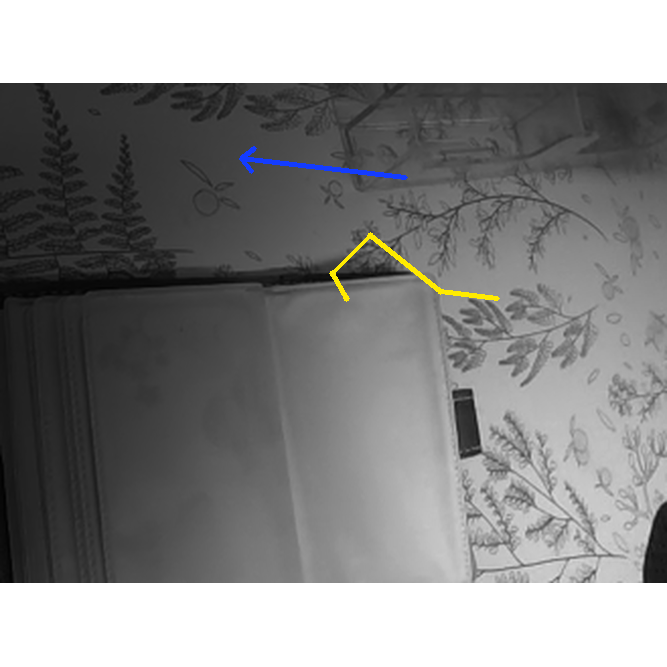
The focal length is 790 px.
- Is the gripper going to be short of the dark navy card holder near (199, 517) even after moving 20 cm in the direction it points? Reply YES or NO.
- NO
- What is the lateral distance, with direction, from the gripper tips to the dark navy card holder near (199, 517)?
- Seen from the wrist camera, the dark navy card holder near (199, 517) is offset from the fingertips by 1.3 cm left.
